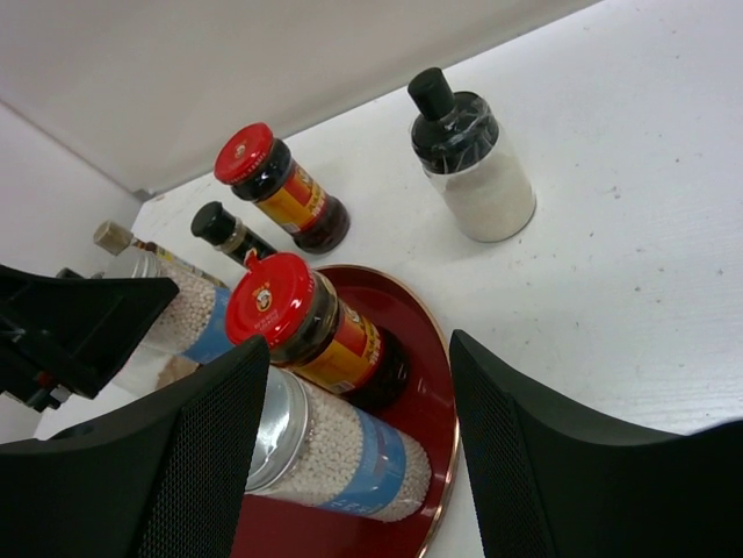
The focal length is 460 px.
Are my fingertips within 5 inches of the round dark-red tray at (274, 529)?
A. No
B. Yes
A
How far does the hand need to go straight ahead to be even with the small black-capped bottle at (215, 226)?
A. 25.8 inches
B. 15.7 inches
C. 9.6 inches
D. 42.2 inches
C
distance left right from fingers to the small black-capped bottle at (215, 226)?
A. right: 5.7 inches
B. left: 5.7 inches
B
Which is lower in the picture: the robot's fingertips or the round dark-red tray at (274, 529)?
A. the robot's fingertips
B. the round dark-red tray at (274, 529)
B
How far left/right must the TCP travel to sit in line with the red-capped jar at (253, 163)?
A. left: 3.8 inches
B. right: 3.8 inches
A
